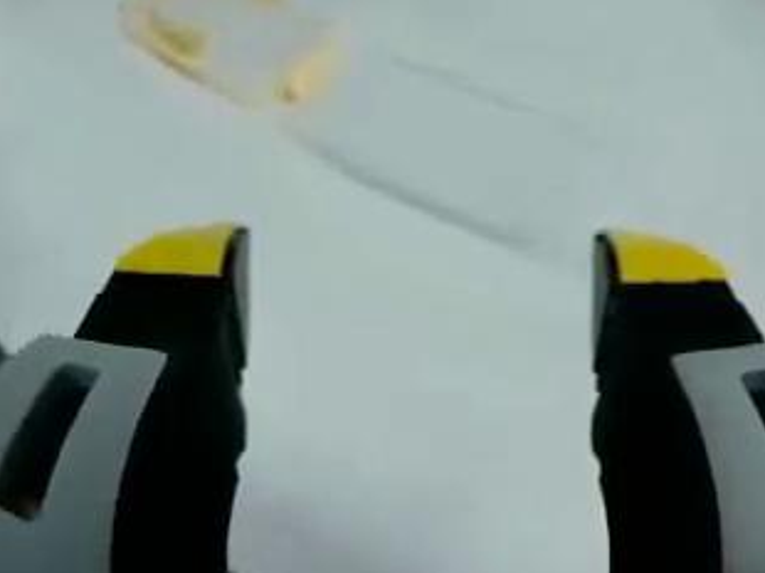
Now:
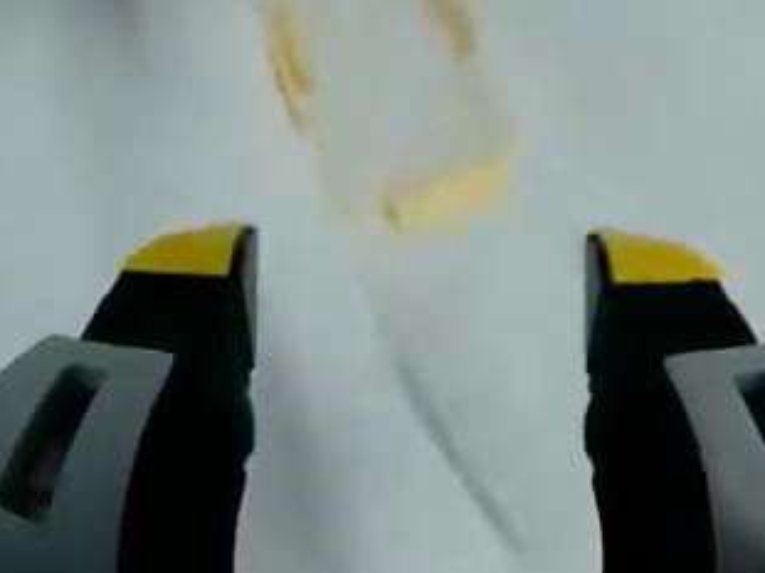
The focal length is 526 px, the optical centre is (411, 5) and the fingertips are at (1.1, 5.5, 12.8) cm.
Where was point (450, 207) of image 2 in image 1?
[318, 78]
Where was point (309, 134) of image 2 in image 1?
[207, 80]
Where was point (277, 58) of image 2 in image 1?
[161, 47]
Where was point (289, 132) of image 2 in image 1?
[193, 85]
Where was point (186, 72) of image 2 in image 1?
[100, 89]
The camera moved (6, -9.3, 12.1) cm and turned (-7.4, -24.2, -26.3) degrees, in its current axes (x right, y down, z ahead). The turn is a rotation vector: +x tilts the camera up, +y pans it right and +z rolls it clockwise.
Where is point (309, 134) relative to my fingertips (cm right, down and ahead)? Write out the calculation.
Match in image 1: (207, 80)
Lens distortion: small
Without the rotation = (207, 80) rotated by (7.4, 24.2, 26.3) degrees = (436, -32)
Shift in y = -32 - 134 = -166 px
Pixels from centre = -32 - 5 = -37 px
Depth = (focal length * move down - pixels from centre * move ahead) / shift = (526 * (-9.3) - (-37) * 12.1) / (-166) = (-4891.8 - (-447.7)) / (-166) = -4444.1 / (-166) = 26.8 cm
Right of the camera ~ -5.4 cm
Down from the camera ~ 6.8 cm
From the fingertips = (right, down, depth) - fingertips = (-5.4, 6.8, 26.8) - (1.1, 5.5, 12.8) = (-6.5, 1.3, 14.0) cm
Is that point where the fingertips would close? no
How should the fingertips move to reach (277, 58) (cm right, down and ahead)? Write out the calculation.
Match in image 1: (161, 47)
Lens distortion: too large to triangulate
Estimated depth ~ 28.8 cm
Right of the camera ~ -7.5 cm
Down from the camera ~ 3.0 cm
From the fingertips = (right, down, depth) - fingertips = (-7.5, 3.0, 28.8) - (1.1, 5.5, 12.8) = (-8.6, -2.5, 16.0) cm
Is that point where the fingertips would close? no
